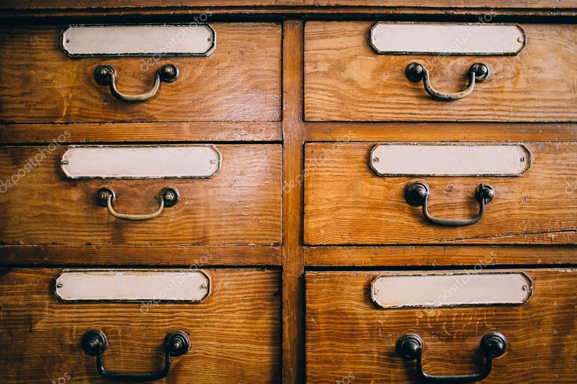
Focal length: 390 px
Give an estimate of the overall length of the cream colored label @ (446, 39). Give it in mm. 137
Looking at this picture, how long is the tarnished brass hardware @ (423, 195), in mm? 73
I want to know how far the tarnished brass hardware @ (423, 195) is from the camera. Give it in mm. 328
